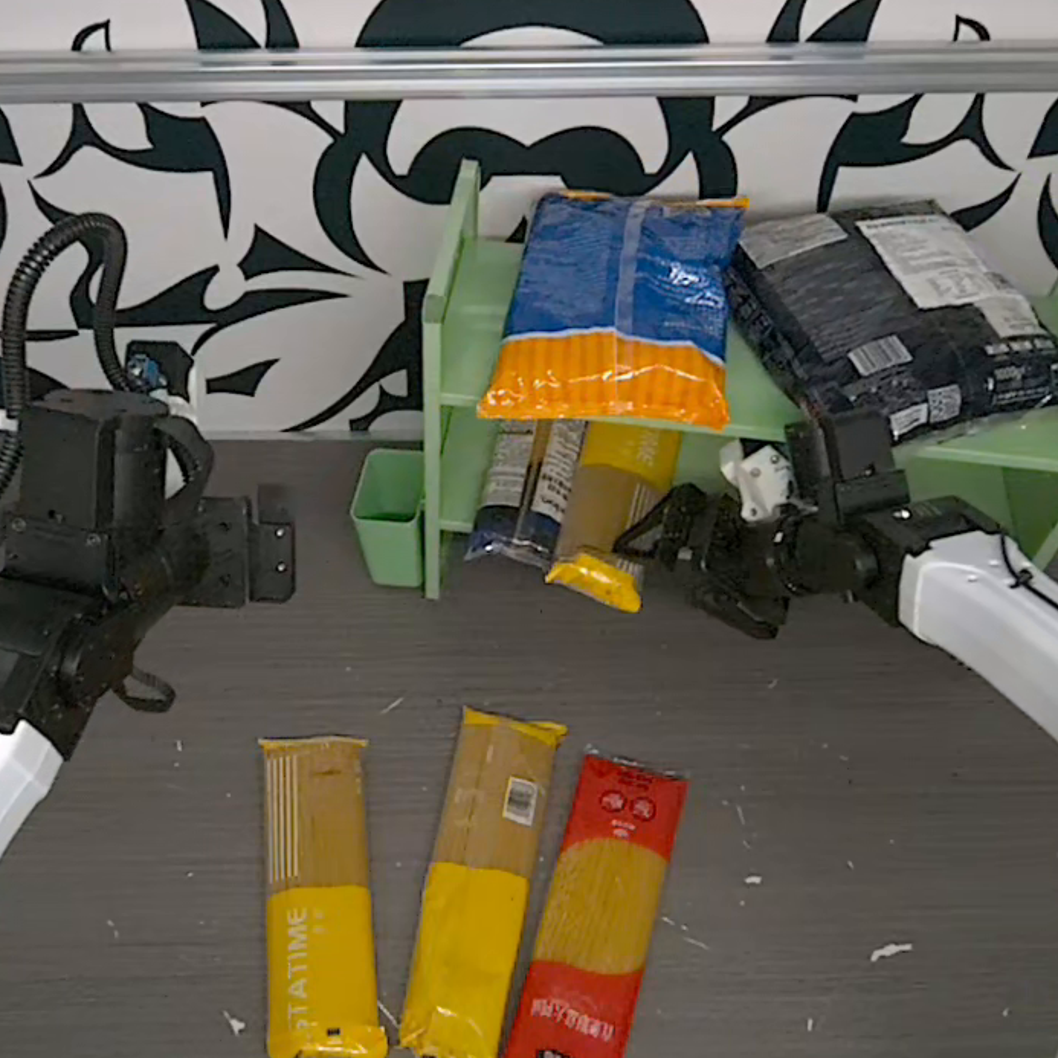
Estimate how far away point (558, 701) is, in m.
1.026
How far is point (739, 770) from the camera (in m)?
0.978
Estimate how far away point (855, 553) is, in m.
0.693
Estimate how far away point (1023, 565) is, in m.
0.635
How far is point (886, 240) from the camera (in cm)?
90.6
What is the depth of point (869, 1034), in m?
0.847
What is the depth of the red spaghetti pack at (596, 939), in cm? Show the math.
Actual size ≈ 8.8 cm
Opposite edges: (539, 925), (653, 953)
Size in pixels = sqrt((653 - 539)^2 + (953 - 925)^2) = 117 px
Focal length ≈ 1160 px
Distance = focal length * actual size / size in pixels = 1160 * 8.8 / 117 = 87.2 cm
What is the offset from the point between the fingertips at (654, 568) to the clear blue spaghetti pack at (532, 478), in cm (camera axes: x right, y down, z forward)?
-9.4, -7.6, 6.0
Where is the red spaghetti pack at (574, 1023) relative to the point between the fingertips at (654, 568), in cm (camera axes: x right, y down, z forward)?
-7.3, 32.2, -10.5
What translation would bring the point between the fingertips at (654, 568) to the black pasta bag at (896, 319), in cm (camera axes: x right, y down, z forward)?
16.6, -18.3, -7.7
